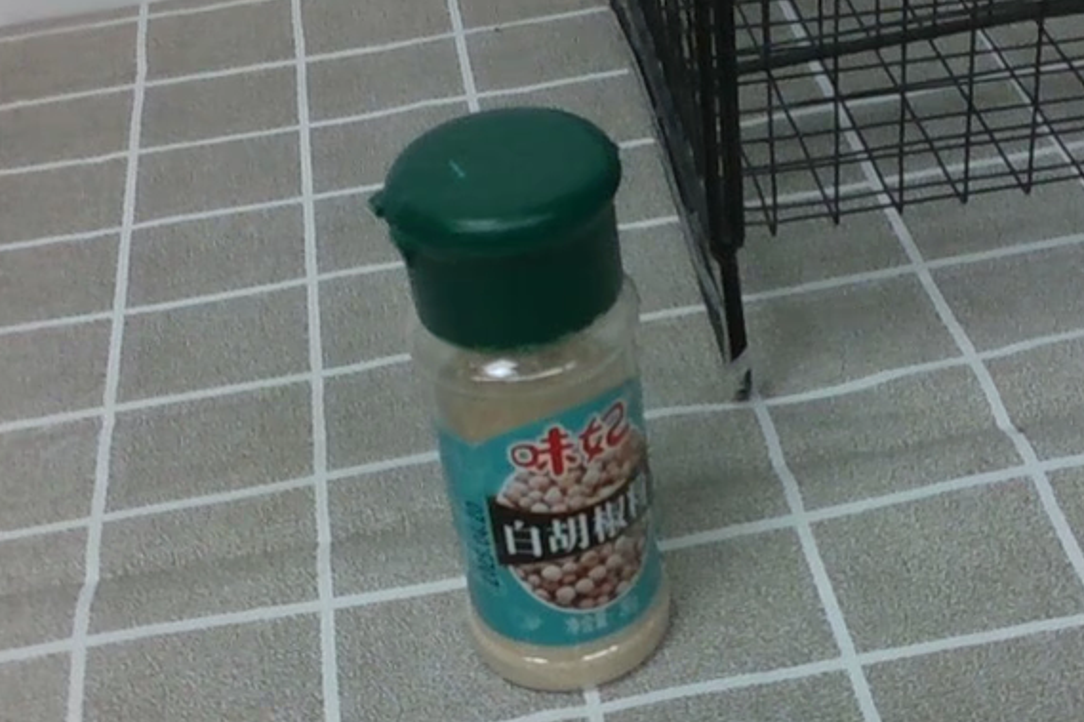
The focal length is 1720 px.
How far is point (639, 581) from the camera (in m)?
0.31
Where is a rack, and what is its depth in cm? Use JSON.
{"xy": [869, 80], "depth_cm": 46.7}
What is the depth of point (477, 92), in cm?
48.5
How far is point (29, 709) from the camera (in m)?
0.33
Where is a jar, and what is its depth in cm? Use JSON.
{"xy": [505, 181], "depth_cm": 25.6}
